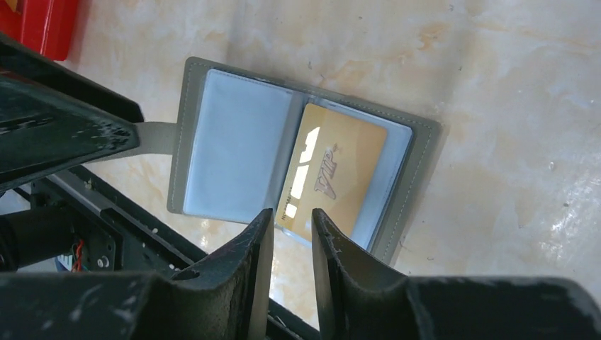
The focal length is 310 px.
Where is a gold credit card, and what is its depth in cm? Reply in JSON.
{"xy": [339, 144], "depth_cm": 18.5}
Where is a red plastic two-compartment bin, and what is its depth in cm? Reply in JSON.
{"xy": [40, 24], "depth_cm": 29.0}
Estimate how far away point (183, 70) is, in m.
0.25
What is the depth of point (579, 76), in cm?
13.4
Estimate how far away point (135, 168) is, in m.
0.31
